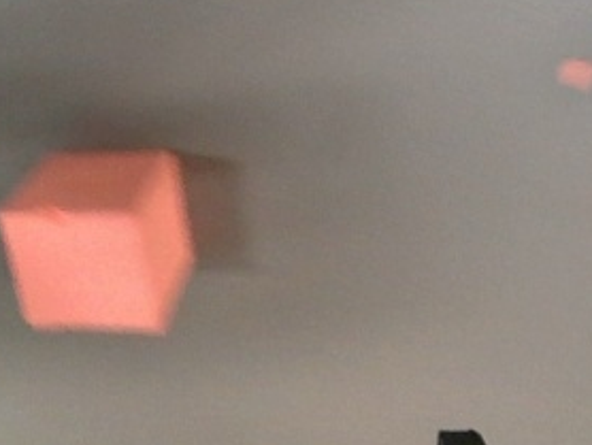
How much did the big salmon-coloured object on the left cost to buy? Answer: I can't tell its price from the photo.
Camera-to-tiny orange crumb located at (x=580, y=75) range? Answer: 33.8 cm
I'd like the distance from the camera to the spot at pixel (x=350, y=141). Answer: 36.9 cm
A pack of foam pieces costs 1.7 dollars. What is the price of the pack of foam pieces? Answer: The pack of foam pieces costs 1.7 dollars.
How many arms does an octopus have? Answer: Eight arms
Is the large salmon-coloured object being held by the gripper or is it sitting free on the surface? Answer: Sitting free on the surface
Depth to the spot at pixel (x=322, y=156), please. Answer: 37.5 cm
From this vantage point, how far off is the spot at pixel (x=384, y=52)? Answer: 34.4 cm
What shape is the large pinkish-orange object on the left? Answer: A cube
